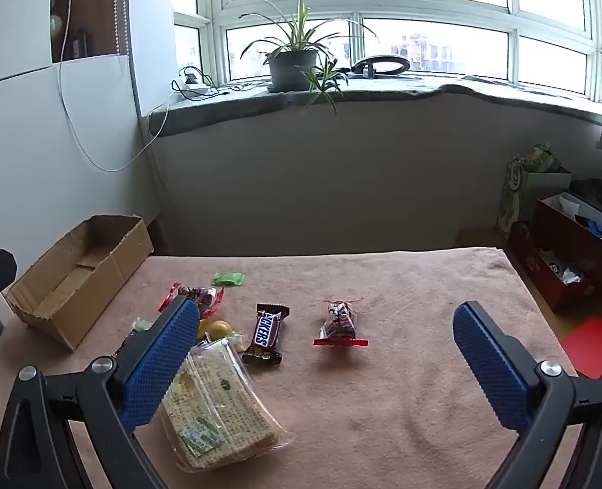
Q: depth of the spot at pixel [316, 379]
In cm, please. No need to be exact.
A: 29
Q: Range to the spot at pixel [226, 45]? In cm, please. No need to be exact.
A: 130
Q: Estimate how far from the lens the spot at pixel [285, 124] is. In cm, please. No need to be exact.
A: 77
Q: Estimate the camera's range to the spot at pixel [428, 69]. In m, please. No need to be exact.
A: 1.29
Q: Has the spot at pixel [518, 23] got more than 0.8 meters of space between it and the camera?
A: yes
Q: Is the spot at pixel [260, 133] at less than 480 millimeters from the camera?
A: no
